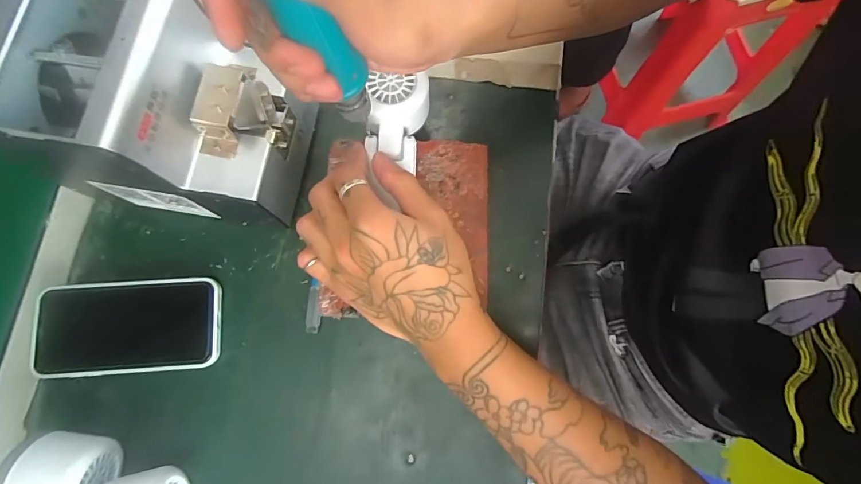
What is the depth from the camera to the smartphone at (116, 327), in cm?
34.7
